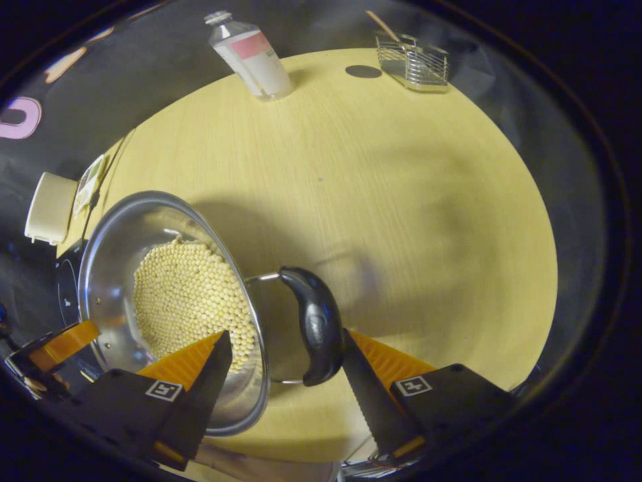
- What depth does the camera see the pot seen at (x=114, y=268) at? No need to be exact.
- 18 cm
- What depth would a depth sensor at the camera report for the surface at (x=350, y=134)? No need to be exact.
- 20 cm
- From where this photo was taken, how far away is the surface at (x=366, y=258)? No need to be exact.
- 18 cm
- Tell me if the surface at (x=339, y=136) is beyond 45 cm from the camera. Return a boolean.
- false
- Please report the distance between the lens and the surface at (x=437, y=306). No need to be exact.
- 16 cm
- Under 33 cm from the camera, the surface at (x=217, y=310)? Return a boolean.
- true
